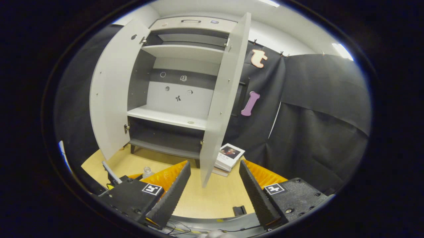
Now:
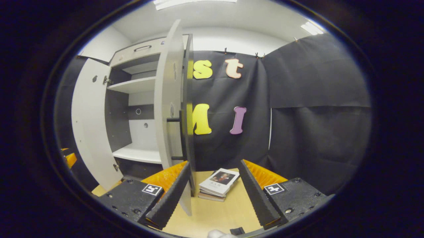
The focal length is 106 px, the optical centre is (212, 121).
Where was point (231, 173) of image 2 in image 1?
[237, 149]
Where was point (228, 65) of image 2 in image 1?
[254, 54]
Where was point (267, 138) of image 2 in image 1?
[269, 127]
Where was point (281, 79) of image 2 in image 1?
[297, 80]
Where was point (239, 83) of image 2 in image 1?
[260, 72]
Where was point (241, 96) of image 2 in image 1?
[258, 84]
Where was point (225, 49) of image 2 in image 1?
[255, 40]
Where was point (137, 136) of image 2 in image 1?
[155, 98]
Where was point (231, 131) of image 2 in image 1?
[241, 111]
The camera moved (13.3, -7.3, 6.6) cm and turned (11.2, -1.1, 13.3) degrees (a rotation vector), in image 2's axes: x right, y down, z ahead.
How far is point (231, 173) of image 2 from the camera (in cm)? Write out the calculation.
Match in image 1: (237, 149)
Lens distortion: too large to triangulate
Estimated depth ~ 64.7 cm
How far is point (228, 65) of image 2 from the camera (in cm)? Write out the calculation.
Match in image 1: (254, 54)
Lens distortion: too large to triangulate
Estimated depth ~ 94.2 cm
